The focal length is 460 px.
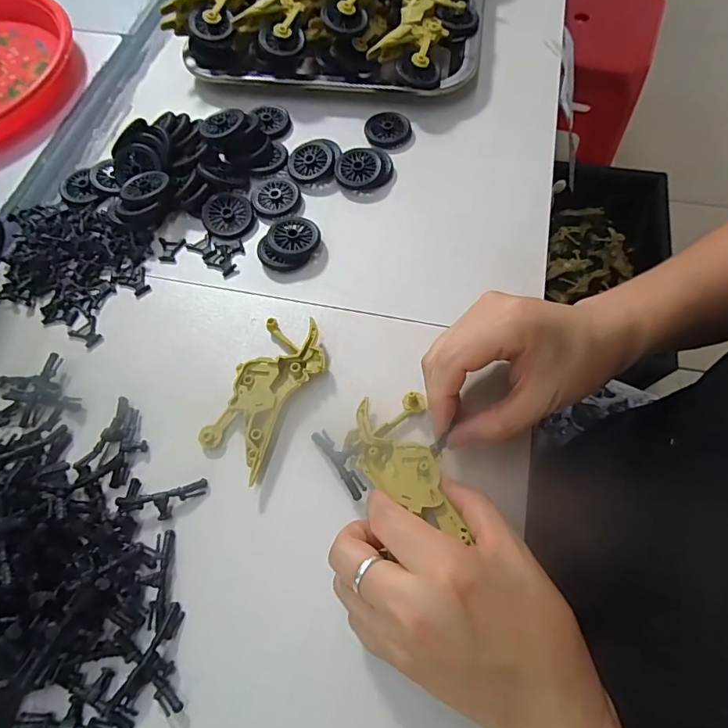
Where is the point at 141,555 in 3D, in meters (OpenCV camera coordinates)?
(-0.122, 0.105, 0.248)

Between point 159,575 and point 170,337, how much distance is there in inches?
6.05

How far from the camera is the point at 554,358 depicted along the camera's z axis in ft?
0.742

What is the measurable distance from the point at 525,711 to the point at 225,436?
20.2 cm

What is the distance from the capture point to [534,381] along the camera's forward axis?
225mm

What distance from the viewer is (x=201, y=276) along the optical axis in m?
0.334

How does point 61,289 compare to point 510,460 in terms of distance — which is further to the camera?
point 61,289

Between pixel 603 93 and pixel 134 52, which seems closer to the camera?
pixel 134 52

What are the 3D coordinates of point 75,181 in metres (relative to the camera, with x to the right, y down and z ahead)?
(-0.235, -0.148, 0.372)

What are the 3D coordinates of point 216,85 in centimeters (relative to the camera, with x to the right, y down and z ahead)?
(-13.3, -25.0, 41.2)

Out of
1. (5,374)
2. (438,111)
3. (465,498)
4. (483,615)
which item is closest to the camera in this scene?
(483,615)

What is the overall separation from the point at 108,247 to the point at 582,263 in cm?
84.5

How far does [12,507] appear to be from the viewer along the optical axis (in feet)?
0.779

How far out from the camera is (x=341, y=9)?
1.189 ft

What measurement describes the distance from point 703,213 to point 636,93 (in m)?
0.643

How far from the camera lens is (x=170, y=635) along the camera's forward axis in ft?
0.761

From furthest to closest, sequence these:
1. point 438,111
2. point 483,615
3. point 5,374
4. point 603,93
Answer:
point 603,93 → point 438,111 → point 5,374 → point 483,615

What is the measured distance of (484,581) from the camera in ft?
0.582

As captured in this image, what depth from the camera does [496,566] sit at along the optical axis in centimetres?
18.8

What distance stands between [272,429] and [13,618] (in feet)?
0.502

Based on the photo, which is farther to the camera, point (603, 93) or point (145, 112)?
point (603, 93)

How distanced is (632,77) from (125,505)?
42.46 inches

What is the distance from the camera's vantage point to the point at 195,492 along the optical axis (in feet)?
0.866
